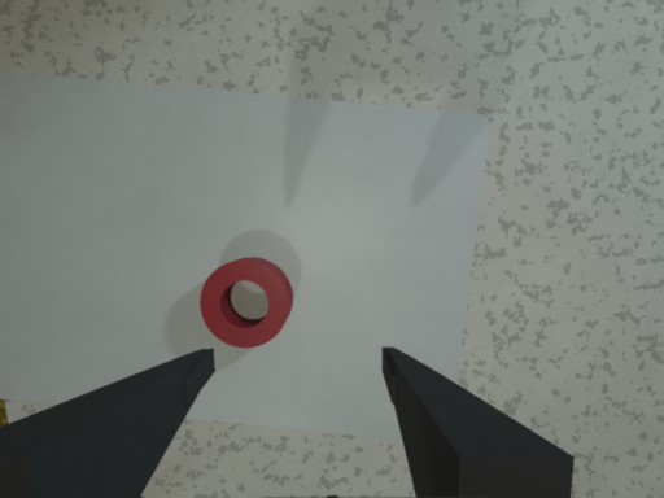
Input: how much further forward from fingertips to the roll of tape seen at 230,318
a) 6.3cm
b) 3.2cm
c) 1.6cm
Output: a) 6.3cm
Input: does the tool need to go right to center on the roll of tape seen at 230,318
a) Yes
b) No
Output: b) No
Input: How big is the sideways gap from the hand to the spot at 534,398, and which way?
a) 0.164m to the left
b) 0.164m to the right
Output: b) 0.164m to the right
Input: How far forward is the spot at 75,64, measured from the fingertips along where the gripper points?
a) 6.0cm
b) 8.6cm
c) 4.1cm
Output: b) 8.6cm
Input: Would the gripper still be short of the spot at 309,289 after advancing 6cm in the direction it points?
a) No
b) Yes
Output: b) Yes
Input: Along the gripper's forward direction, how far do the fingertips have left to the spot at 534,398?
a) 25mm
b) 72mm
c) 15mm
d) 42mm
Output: b) 72mm
